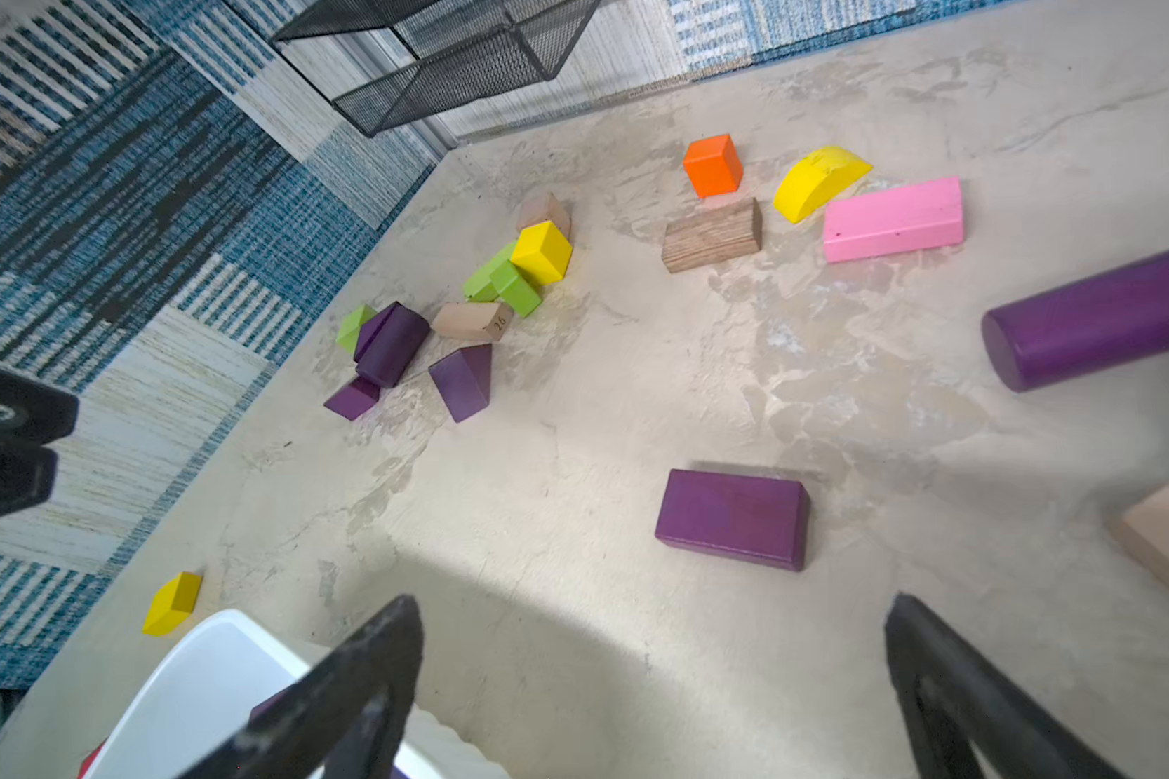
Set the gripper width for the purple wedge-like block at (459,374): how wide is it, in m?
Maybe 0.04 m.

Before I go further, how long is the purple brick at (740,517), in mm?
I'd guess 60 mm.

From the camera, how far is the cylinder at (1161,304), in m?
Roughly 0.15 m from the viewpoint.

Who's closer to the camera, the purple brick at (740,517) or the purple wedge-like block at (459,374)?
The purple brick.

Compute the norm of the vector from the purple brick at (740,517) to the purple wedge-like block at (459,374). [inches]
Close to 9 in.

